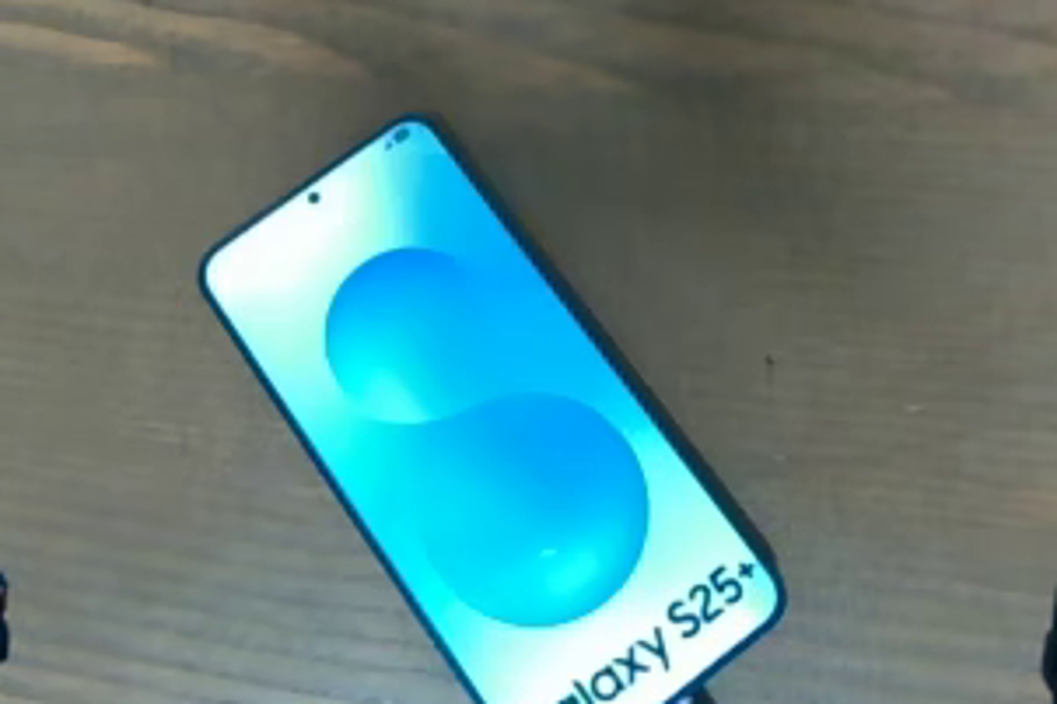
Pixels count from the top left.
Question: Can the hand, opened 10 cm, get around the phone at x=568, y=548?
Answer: yes

